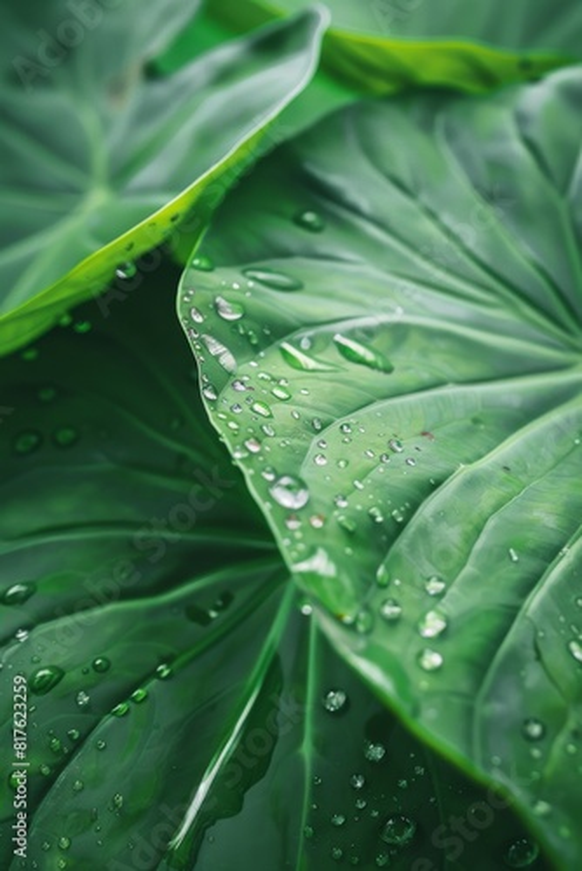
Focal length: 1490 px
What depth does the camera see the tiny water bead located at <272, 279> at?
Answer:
267 millimeters
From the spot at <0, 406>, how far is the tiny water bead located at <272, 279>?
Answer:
58 millimeters
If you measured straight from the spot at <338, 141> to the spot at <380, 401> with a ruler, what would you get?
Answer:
77 millimeters
